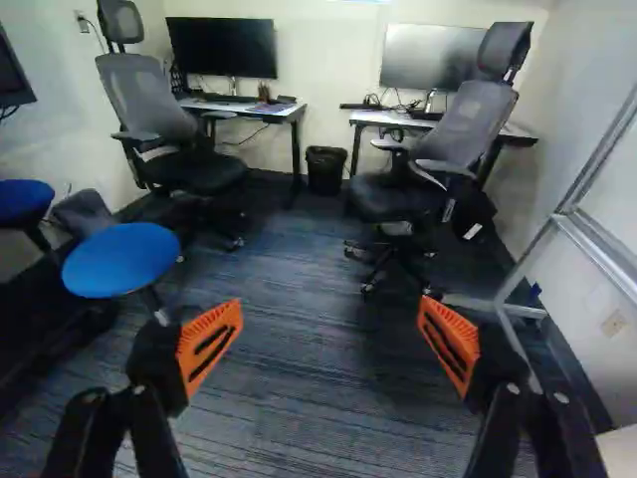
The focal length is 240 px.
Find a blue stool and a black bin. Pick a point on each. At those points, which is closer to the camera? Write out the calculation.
Blue stool: pixel (120, 261), depth ≈ 72.8 cm
Black bin: pixel (325, 161), depth ≈ 211.3 cm
Comparison: 72.8 < 211.3
Answer: blue stool
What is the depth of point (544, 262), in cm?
131.0
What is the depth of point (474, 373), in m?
0.114
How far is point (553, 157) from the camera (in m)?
1.349
